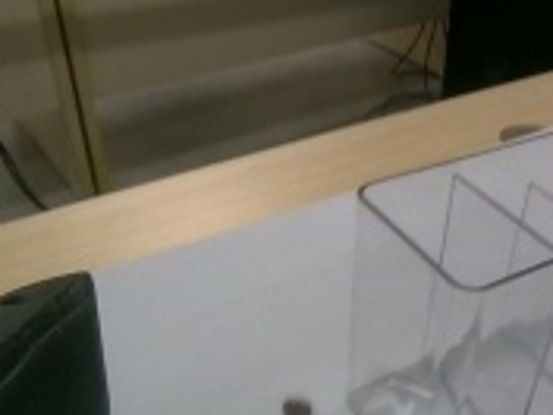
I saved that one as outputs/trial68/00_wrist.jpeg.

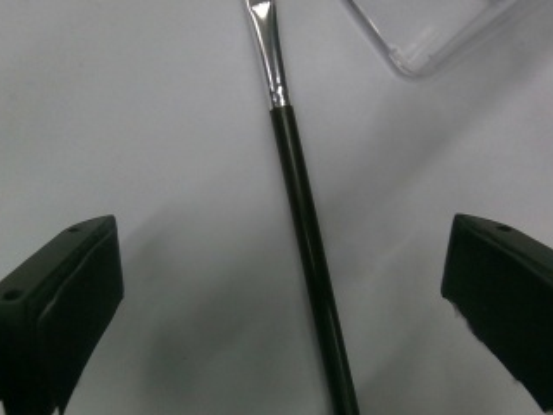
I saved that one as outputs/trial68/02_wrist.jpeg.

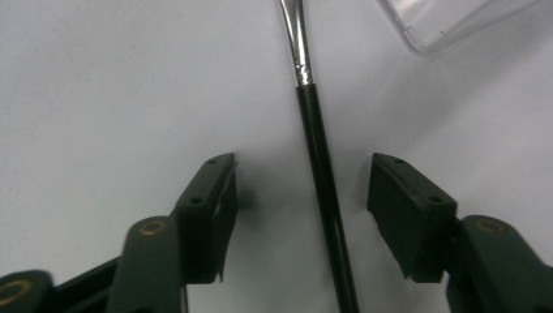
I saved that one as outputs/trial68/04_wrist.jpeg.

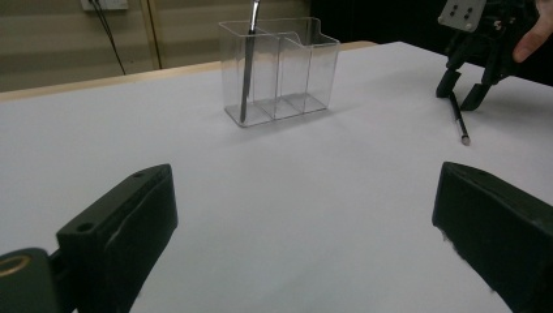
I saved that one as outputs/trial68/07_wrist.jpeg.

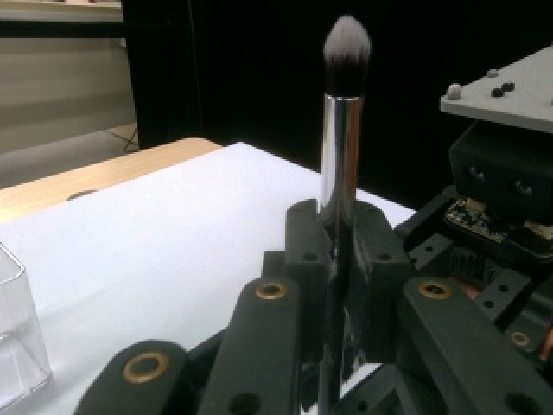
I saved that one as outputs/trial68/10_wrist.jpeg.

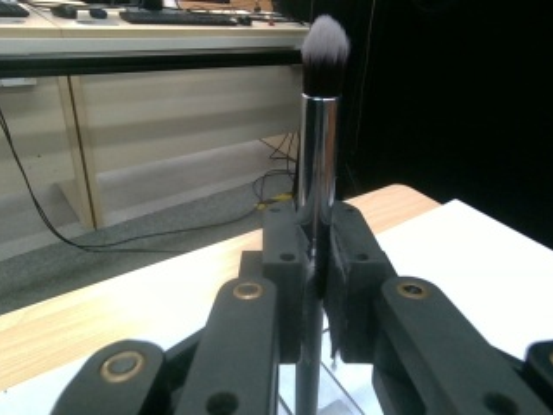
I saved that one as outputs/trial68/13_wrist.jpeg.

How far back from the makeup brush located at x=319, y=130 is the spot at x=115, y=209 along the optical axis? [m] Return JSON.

{"result_m": 1.50}

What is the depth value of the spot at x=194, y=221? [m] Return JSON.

{"result_m": 1.64}

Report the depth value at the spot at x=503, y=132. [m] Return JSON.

{"result_m": 0.99}

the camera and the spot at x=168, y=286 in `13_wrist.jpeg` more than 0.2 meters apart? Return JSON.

{"result": true}

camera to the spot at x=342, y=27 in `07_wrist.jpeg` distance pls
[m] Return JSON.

{"result_m": 1.47}

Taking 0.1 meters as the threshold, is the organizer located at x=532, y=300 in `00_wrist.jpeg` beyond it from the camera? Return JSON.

{"result": true}

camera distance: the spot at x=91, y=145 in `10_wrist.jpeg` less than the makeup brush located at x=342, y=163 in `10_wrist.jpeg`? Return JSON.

{"result": false}

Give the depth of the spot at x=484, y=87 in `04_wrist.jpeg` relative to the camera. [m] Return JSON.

{"result_m": 0.10}

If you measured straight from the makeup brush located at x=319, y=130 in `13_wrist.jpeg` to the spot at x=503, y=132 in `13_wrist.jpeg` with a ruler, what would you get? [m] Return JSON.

{"result_m": 1.10}

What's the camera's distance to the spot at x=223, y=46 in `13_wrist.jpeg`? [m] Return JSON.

{"result_m": 1.34}

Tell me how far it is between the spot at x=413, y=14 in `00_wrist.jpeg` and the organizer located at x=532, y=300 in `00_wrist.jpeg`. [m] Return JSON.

{"result_m": 1.77}

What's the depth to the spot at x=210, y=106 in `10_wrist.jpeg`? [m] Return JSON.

{"result_m": 1.42}

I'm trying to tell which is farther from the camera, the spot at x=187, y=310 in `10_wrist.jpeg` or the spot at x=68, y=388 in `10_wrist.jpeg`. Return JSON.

{"result": "spot at x=187, y=310 in `10_wrist.jpeg`"}

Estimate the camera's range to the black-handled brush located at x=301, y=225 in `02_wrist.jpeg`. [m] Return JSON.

{"result_m": 0.12}

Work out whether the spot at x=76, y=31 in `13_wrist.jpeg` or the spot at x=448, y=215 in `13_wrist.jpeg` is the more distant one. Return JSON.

{"result": "spot at x=76, y=31 in `13_wrist.jpeg`"}

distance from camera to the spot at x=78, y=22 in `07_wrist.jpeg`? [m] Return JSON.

{"result_m": 1.16}

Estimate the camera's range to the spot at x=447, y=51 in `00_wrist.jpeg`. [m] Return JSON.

{"result_m": 1.43}

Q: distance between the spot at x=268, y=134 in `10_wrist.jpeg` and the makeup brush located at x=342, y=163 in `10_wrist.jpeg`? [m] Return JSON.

{"result_m": 1.20}

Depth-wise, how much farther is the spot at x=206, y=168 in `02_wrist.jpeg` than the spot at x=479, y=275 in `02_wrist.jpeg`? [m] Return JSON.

{"result_m": 0.03}

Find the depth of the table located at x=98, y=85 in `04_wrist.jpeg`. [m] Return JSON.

{"result_m": 0.10}

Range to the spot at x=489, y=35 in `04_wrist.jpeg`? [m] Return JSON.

{"result_m": 0.10}

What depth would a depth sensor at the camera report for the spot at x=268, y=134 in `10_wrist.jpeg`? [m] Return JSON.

{"result_m": 1.26}

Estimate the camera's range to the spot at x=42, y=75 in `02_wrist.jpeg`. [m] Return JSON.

{"result_m": 0.11}

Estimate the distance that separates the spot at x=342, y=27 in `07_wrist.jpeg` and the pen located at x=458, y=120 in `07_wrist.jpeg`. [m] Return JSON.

{"result_m": 1.29}

